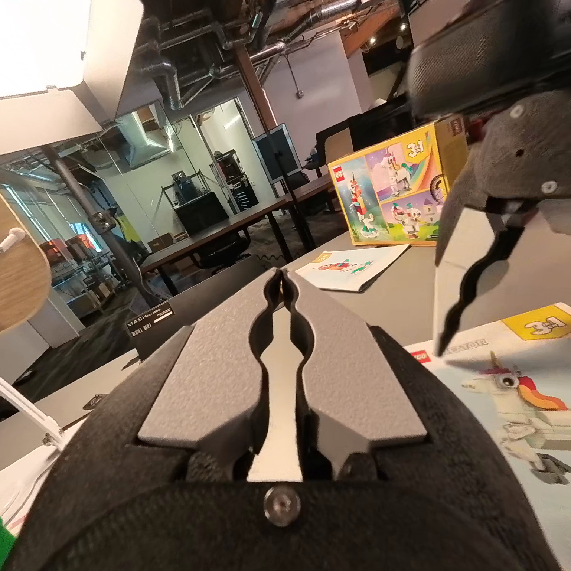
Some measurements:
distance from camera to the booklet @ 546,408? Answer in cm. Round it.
16 centimeters

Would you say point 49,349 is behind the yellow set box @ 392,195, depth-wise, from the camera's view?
yep

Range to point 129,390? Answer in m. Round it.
0.07 meters

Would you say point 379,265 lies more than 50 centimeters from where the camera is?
nope

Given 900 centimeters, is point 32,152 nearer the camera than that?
yep

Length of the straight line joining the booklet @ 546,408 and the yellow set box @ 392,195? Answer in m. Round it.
0.31 meters

